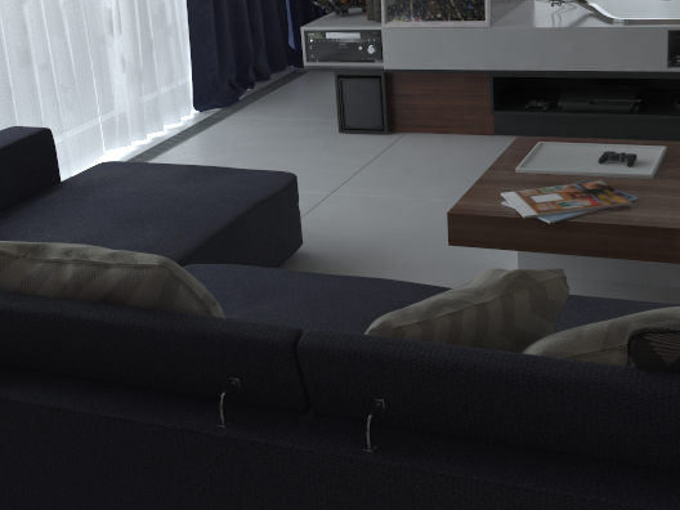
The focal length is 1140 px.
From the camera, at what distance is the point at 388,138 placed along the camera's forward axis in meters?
5.29

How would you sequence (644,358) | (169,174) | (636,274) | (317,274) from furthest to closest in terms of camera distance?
1. (169,174)
2. (636,274)
3. (317,274)
4. (644,358)

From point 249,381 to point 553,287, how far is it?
56 cm

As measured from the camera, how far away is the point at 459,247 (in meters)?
3.93

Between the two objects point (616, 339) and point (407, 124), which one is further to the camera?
point (407, 124)

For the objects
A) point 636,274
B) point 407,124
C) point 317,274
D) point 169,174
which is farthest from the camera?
point 407,124

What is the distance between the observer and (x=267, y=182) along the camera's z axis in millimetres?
3818

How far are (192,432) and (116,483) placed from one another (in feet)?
0.75

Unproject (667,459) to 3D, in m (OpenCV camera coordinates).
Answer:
(0.49, 0.31, 1.77)

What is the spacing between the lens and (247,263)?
357cm

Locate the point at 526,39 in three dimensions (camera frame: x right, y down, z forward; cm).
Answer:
(80, -93, 492)

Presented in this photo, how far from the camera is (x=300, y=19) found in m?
6.89

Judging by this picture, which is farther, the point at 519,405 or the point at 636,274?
the point at 636,274

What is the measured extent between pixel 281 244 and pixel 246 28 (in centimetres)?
286

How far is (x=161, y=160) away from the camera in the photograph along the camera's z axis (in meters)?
5.24

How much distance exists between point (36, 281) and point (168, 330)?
0.34 meters

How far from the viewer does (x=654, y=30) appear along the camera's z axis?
4.71m

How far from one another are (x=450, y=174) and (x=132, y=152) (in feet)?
5.30

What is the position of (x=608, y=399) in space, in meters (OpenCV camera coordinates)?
(0.40, 0.22, 1.74)

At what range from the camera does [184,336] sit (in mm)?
2017

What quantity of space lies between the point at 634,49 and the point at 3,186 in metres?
2.64

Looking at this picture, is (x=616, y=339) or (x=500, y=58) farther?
(x=500, y=58)

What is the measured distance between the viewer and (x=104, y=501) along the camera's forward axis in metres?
2.15
